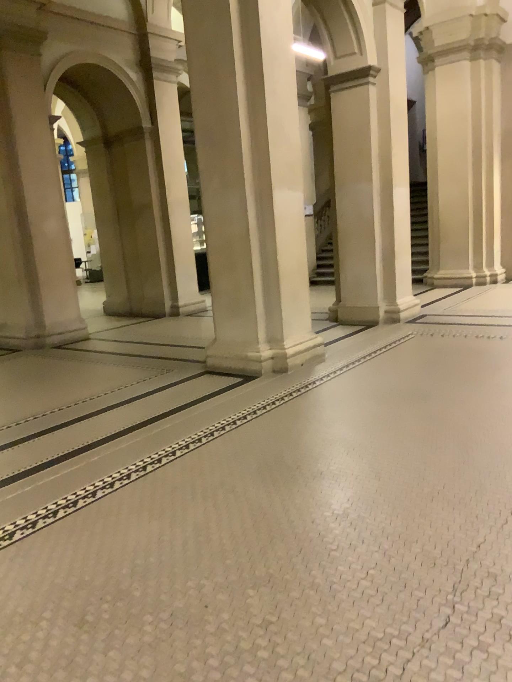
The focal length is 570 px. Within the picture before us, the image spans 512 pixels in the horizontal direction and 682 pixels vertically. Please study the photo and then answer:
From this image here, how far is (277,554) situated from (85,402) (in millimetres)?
3010

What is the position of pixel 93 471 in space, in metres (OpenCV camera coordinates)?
(-1.00, 0.85, 3.50)

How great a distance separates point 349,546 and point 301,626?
0.53 metres

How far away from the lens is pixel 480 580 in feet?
7.04

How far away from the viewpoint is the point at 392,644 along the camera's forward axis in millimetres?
1868

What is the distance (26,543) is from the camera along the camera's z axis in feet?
8.90

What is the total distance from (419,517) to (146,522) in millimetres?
1313

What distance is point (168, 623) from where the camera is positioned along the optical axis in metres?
2.07

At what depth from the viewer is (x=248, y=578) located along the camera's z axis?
229cm

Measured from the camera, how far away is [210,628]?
202 cm

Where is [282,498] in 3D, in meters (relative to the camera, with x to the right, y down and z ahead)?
(0.14, 0.85, 2.94)

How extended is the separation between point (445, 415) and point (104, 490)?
2.31 m

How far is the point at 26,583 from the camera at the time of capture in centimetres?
238

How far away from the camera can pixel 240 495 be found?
302 centimetres

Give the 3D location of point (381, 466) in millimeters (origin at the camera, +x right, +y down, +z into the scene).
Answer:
(716, 752, 3217)

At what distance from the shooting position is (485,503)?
8.88 feet
